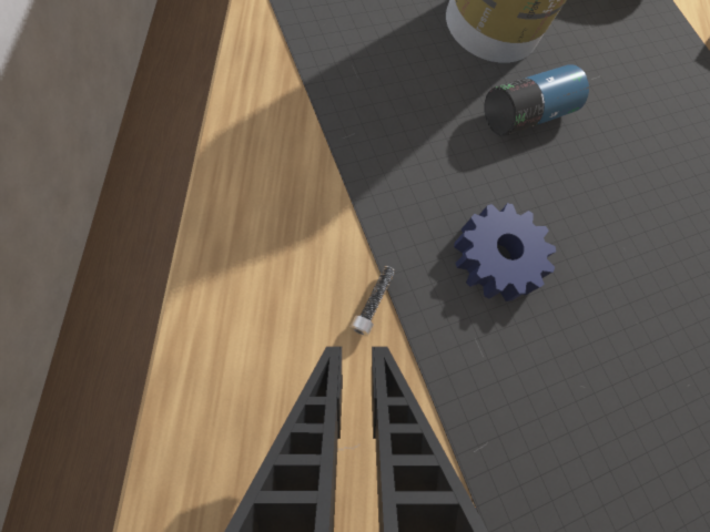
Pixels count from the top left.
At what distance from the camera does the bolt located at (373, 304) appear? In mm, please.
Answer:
Around 206 millimeters.
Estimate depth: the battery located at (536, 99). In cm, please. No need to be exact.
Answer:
Around 24 centimeters.
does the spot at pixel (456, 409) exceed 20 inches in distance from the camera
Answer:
No.
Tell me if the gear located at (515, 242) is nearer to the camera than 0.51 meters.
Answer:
Yes.
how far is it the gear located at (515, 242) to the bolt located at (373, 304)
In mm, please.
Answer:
Around 78 millimeters.
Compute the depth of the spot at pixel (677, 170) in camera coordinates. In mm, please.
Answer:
Around 268 millimeters.
